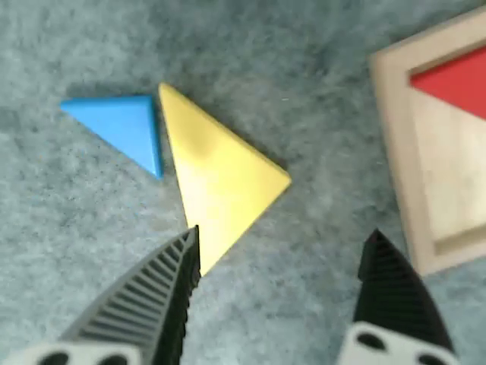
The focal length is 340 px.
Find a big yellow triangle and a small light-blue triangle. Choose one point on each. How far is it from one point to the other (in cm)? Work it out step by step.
Big yellow triangle: at (216, 182), depth ~ 15.0 cm
Small light-blue triangle: at (121, 125), depth ~ 13.8 cm
Difference in the image plane ~ 4.4 cm
Depth difference = 15.0 - 13.8 = 1.2 cm
Distance = sqrt(difference in the image plane**2 + depth difference**2) = sqrt(4.4**2 + 1.2**2) = 4.6 cm
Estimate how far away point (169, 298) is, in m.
0.090
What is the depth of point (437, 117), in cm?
14.8
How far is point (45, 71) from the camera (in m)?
0.131
